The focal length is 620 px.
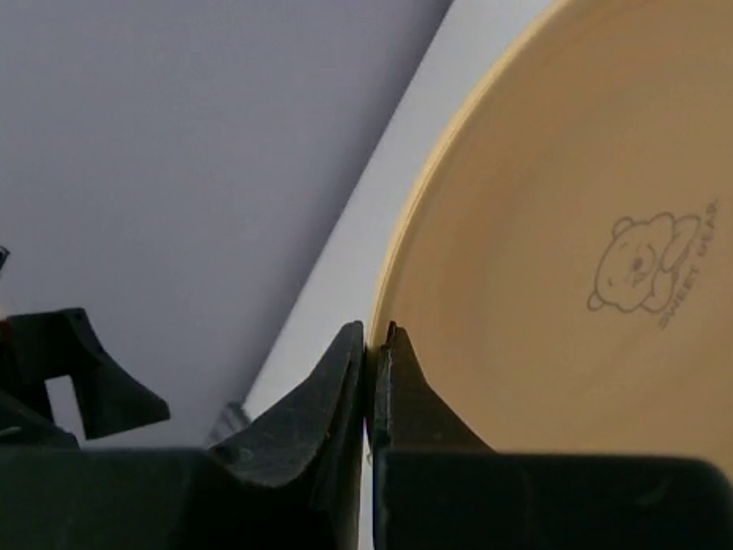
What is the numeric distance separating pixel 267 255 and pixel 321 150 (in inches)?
6.81

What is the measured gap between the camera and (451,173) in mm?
128

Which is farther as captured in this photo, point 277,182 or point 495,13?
point 277,182

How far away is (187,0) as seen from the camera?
77.8 centimetres

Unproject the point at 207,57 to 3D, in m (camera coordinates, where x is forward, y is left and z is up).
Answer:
(0.807, 0.205, 0.282)

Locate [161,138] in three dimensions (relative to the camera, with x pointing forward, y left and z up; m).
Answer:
(0.806, 0.262, 0.176)

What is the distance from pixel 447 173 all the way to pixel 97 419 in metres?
0.411

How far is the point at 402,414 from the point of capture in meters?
0.089

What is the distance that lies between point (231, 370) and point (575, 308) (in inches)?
32.25

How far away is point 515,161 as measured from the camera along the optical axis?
0.144m

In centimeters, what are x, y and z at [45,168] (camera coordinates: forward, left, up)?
(75.1, 38.2, 12.7)

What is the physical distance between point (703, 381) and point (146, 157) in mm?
741

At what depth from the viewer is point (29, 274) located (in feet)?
2.536

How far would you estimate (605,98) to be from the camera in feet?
0.484

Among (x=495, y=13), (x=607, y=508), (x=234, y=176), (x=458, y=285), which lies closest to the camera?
(x=607, y=508)

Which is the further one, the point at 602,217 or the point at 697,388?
the point at 697,388

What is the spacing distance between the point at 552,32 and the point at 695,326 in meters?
0.123

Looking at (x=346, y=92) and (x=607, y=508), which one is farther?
(x=346, y=92)

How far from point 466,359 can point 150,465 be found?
0.135 metres

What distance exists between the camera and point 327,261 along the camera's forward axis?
0.867 meters

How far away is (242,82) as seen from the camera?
0.838m

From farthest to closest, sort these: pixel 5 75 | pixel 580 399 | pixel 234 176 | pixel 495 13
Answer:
pixel 234 176 > pixel 495 13 > pixel 5 75 > pixel 580 399

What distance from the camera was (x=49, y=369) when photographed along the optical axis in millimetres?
462
